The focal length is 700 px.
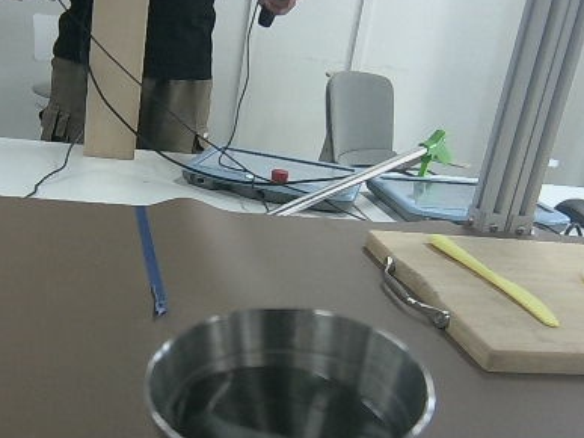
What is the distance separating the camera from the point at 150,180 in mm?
1162

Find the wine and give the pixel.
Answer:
(288, 410)

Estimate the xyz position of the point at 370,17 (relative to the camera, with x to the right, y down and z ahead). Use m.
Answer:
(0.284, -0.738, 2.629)

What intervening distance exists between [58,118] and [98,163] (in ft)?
1.49

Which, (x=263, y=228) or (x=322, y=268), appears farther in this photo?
(x=263, y=228)

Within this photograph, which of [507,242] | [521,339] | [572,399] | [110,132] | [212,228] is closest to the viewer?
[572,399]

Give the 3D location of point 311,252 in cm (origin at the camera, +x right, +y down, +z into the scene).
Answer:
(1.8, 3.1, 65.0)

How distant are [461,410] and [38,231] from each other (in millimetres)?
372

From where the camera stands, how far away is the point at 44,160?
1171 millimetres

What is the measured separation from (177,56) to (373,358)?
1496 millimetres

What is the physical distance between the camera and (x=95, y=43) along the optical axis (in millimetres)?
1190

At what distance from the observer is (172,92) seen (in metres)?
1.64

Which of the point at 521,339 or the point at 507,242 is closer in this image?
the point at 521,339

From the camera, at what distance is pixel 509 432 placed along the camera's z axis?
0.41m

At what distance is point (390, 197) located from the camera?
1218mm

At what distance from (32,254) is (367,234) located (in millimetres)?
311

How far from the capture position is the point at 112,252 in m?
0.57

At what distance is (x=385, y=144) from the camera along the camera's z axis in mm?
2350
